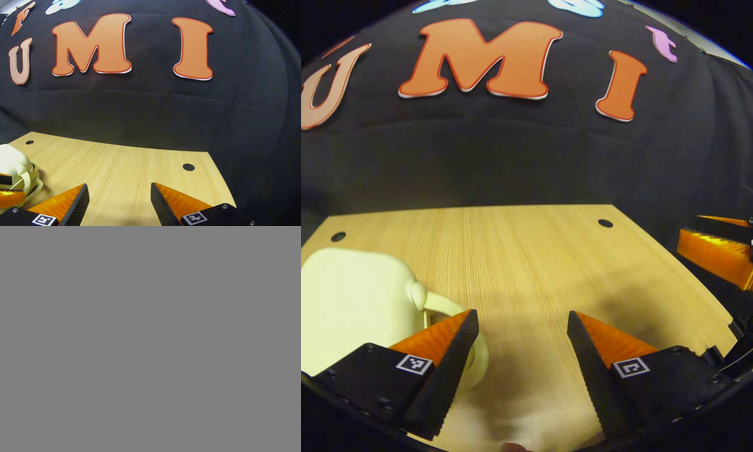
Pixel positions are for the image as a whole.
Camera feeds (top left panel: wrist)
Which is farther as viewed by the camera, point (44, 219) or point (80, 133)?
point (80, 133)

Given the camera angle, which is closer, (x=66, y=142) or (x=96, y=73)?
(x=96, y=73)

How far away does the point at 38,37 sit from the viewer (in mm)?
413

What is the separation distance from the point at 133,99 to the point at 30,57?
0.601 meters

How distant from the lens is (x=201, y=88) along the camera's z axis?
50.7 cm

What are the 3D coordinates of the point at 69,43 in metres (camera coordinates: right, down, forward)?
(-0.312, -0.351, 0.434)

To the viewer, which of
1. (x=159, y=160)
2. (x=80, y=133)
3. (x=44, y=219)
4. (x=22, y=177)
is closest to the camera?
(x=44, y=219)

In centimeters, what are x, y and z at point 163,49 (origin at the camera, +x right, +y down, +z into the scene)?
(6.1, -26.6, 45.6)

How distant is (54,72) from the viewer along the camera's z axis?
0.481 metres

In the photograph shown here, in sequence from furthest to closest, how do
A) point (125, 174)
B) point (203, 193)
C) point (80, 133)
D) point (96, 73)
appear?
point (80, 133) > point (96, 73) > point (125, 174) > point (203, 193)

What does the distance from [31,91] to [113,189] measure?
0.684 metres

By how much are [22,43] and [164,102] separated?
0.852 meters

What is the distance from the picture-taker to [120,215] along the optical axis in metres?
0.267

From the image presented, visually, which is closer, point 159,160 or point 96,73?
point 96,73

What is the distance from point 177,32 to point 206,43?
0.116m

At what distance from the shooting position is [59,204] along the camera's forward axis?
0.070 meters

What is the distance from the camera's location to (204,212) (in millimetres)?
67

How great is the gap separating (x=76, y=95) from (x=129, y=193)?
1.614ft

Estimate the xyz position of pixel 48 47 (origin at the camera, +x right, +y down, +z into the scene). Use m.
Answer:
(-0.440, -0.375, 0.435)

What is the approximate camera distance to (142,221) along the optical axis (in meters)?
0.253

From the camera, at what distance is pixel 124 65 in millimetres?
477

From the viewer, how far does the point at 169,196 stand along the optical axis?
107 mm

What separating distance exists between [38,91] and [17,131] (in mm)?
444
